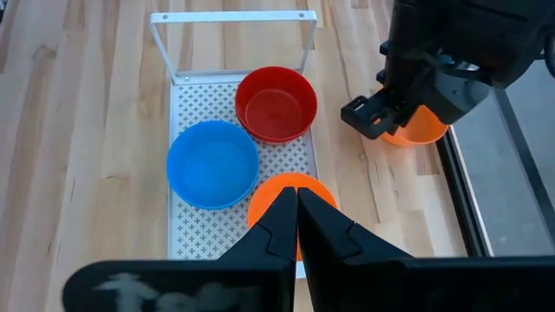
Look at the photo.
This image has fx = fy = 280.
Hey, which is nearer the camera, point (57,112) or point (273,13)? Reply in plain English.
Point (273,13) is the nearer one.
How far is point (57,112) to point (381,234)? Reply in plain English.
Approximately 20.7 inches.
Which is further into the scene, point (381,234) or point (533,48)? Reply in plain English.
It would be point (381,234).
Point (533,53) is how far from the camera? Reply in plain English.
9.1 inches from the camera.
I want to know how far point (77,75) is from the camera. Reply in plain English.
The camera is 17.9 inches from point (77,75).
